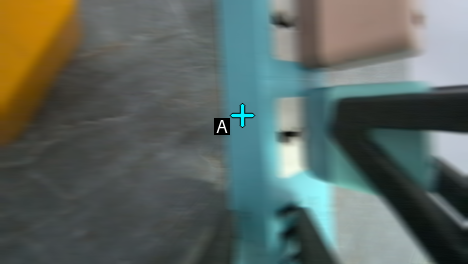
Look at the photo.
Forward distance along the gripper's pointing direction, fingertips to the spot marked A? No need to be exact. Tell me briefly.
The spot marked A: 2 cm.
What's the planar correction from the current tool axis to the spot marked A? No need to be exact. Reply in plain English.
1 cm to the left and 4 cm up to line up with the spot marked A.
